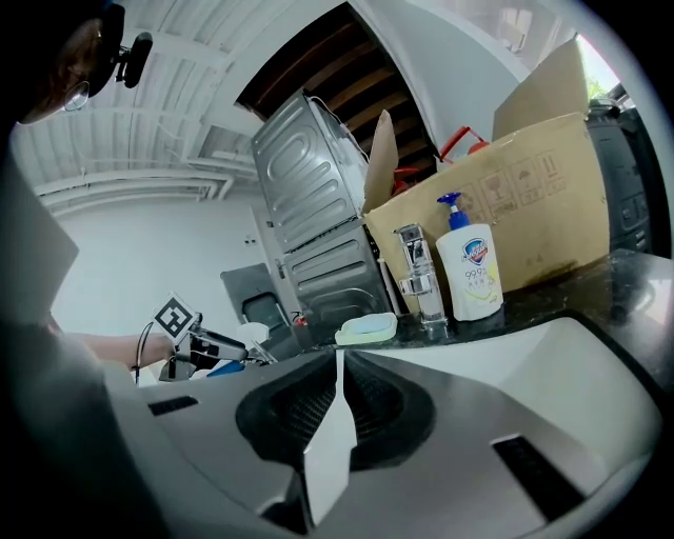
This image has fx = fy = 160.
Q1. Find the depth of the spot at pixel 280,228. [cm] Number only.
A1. 83.3

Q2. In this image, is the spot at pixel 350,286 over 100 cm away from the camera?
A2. no

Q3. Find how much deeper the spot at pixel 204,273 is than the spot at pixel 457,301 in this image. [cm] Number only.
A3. 139.6

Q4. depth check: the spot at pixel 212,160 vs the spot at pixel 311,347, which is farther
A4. spot at pixel 212,160

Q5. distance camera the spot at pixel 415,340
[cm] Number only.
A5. 24.2

